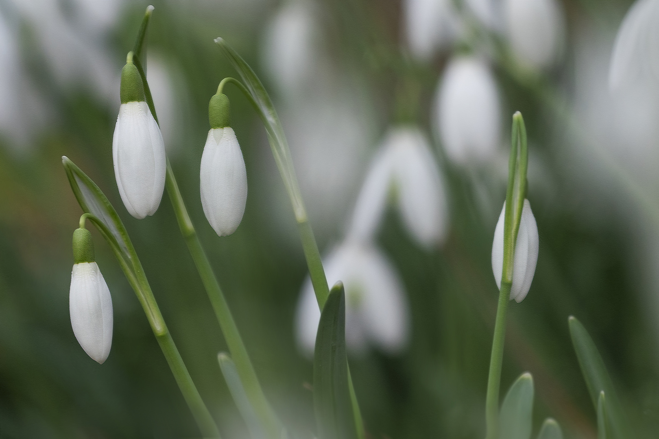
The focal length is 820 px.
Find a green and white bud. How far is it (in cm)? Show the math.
Pixel: (137, 148)
Edge pixels: (129, 53), (143, 216)
Size in pixels = √((143 − 129)² + (216 − 53)²) = 164 px
Actual size ≈ 2.7 cm
Depth = focal length × actual size / size in pixels = 820 × 2.7 / 164 = 13.5 cm
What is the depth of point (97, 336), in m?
0.135
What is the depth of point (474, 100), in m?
0.195
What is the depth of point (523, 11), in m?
0.196
